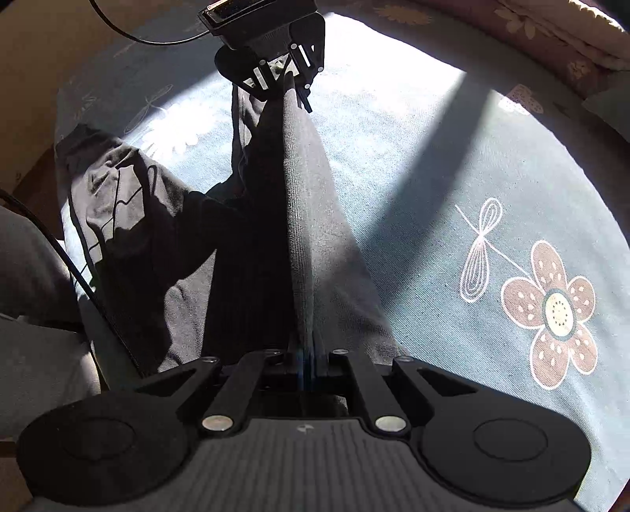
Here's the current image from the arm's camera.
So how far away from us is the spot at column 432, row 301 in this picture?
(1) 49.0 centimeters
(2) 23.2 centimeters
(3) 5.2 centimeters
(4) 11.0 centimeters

2

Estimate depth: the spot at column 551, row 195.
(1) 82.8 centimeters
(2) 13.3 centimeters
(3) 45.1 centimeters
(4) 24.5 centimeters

4

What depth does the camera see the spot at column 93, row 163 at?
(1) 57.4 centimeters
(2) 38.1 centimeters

2

